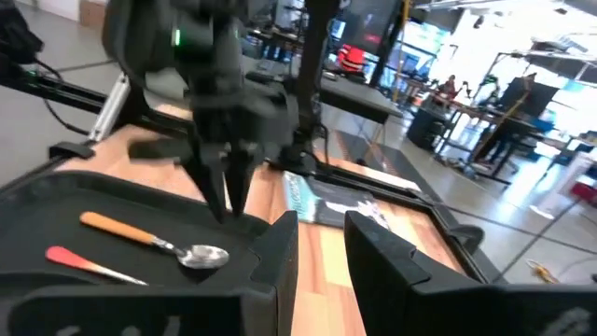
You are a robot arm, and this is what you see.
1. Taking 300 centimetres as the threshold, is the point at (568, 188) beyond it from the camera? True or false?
True.
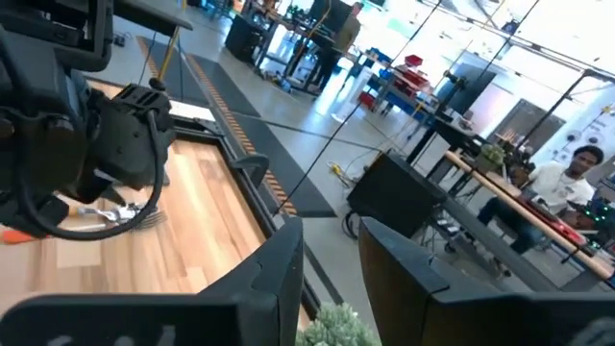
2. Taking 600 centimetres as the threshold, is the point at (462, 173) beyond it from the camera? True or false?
False.
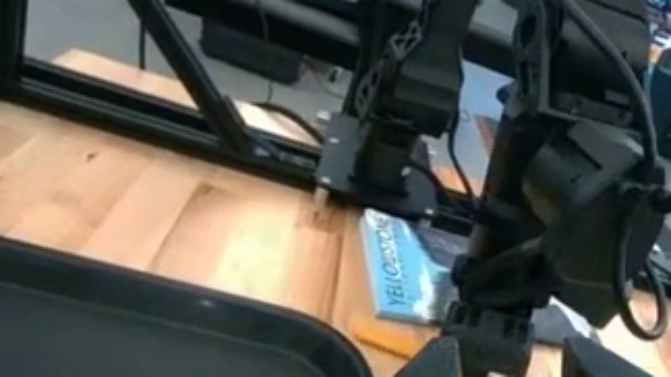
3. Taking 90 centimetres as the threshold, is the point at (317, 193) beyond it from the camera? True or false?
False.
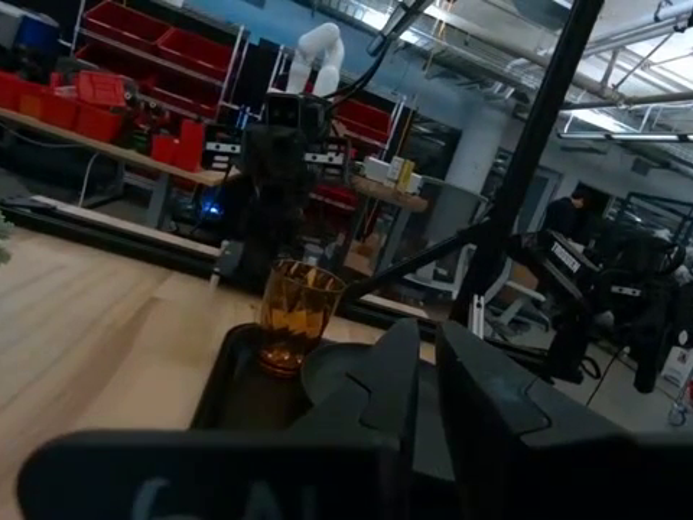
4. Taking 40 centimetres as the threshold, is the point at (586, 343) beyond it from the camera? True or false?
True.
